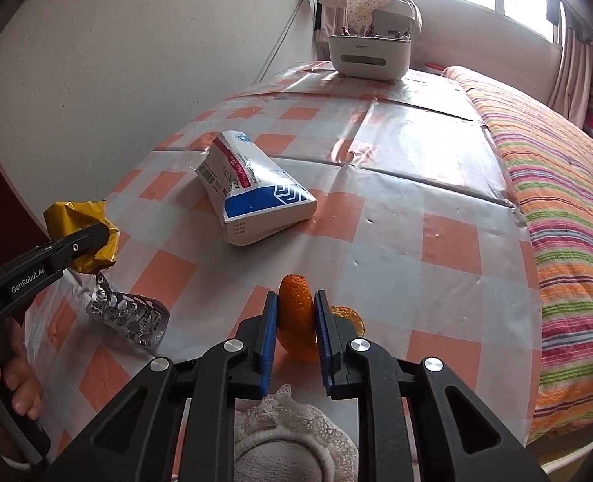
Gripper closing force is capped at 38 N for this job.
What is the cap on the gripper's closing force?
The closing force is capped at 38 N.
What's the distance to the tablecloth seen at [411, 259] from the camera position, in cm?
Roughly 17.0 cm.
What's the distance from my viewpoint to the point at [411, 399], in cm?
Depth: 6.2 cm.
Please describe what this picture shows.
A gripper's jaws are around a small orange object over a table with a checked covering, with a box, some foil packaging and a striped cloth also in view.
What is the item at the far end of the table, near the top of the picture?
It is a white container with some things standing in it.
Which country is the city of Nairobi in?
Nairobi is in Kenya.
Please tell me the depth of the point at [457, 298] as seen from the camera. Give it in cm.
It's about 14.4 cm away.
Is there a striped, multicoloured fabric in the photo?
Yes, there is.
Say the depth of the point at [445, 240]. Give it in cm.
Depth: 17.6 cm.
